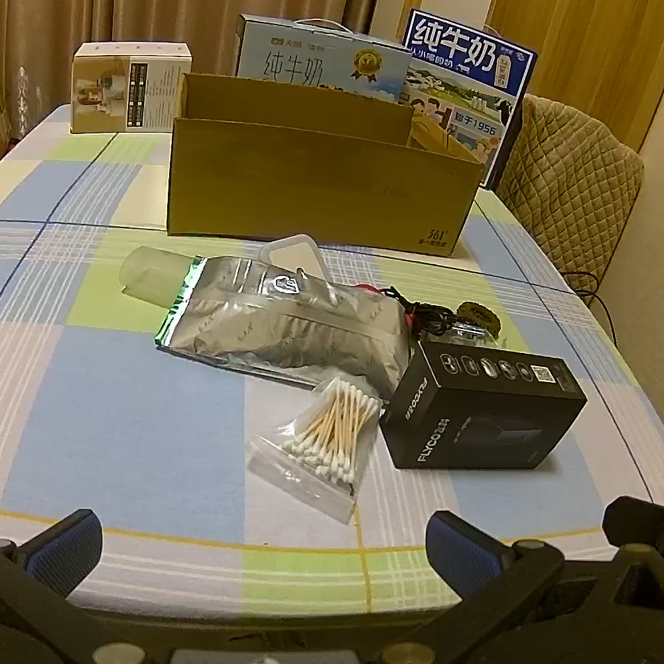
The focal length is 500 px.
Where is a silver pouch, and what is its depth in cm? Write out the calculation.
Pixel: (238, 313)
Endpoints: (275, 377), (300, 270)
Size in pixels = sqrt((300 - 275)**2 + (377 - 270)**2) = 110 px
Real size ~ 8.1 cm
Distance from the camera = focal length * real size / size in pixels = 500 * 8.1 / 110 = 36.8 cm
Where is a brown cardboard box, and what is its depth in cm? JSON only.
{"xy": [268, 160], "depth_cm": 43.9}
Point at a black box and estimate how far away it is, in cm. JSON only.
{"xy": [463, 406], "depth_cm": 28.7}
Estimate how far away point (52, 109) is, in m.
1.438
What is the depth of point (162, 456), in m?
0.307
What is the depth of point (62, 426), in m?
0.307
